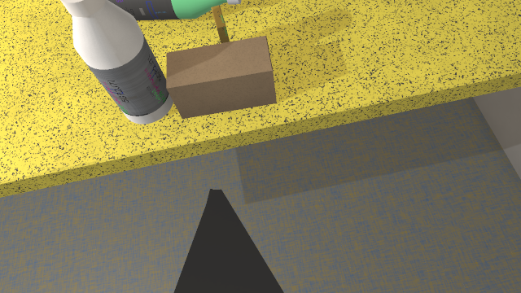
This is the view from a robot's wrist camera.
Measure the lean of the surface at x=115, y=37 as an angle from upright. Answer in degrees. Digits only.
27

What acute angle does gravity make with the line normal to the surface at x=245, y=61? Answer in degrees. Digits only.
0

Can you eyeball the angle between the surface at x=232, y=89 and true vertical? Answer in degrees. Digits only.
0

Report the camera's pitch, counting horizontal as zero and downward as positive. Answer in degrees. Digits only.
60

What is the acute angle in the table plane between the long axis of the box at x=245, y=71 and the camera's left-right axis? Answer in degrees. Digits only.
7

